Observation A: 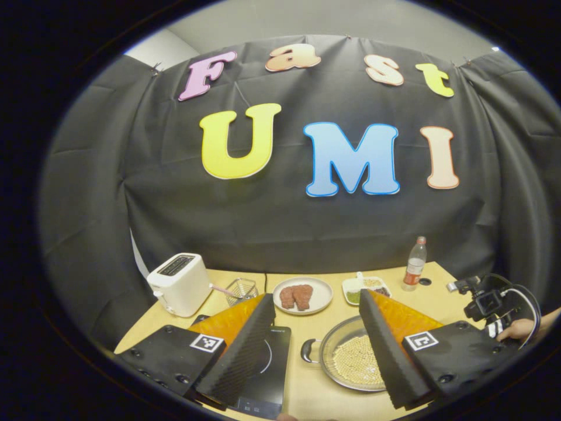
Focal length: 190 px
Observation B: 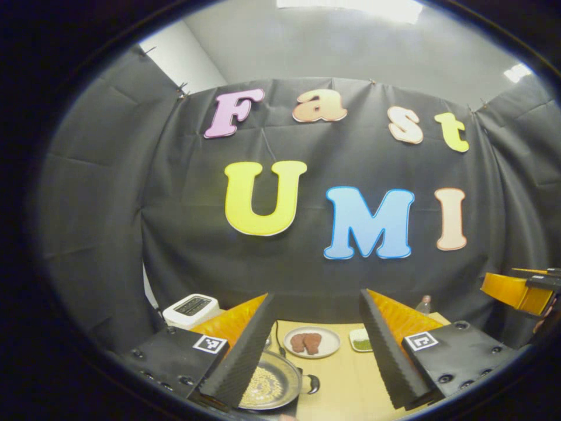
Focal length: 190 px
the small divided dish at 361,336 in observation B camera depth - 21.5 in
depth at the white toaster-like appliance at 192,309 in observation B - 22.5 in
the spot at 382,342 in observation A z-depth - 2.6 in
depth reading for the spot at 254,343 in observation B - 3.2 in
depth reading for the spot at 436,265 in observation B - 23.4 in
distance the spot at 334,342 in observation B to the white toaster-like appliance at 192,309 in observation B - 22.9 in
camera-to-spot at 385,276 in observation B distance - 25.7 in
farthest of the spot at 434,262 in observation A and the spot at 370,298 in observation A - the spot at 434,262 in observation A
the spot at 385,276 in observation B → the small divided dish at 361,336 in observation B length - 12.6 in
